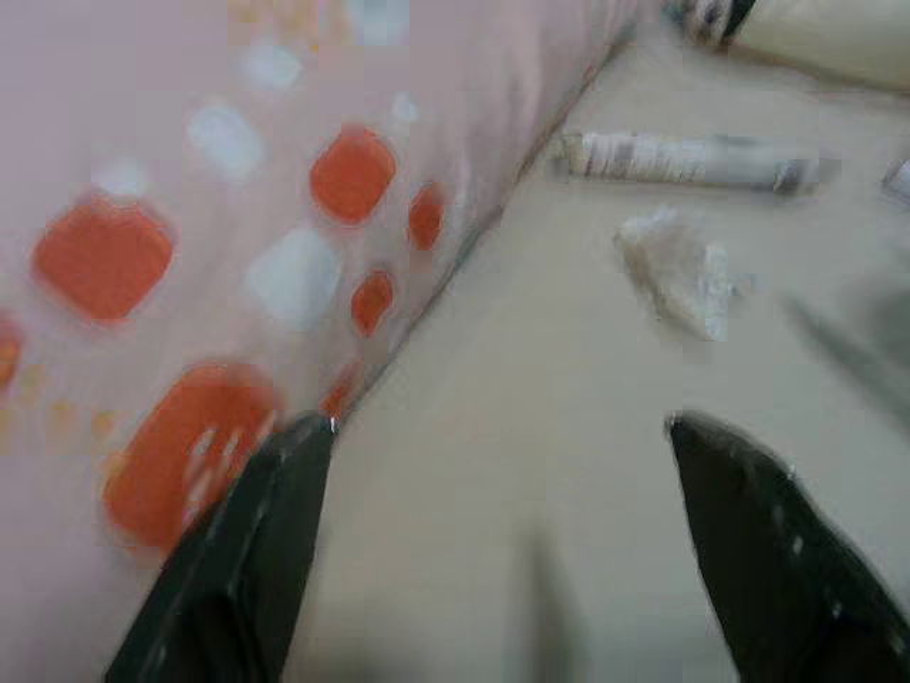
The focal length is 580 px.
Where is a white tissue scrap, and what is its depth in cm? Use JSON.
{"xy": [674, 266], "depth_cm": 25.7}
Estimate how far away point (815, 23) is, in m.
0.377
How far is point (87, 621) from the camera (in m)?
0.120
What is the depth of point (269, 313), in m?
0.152
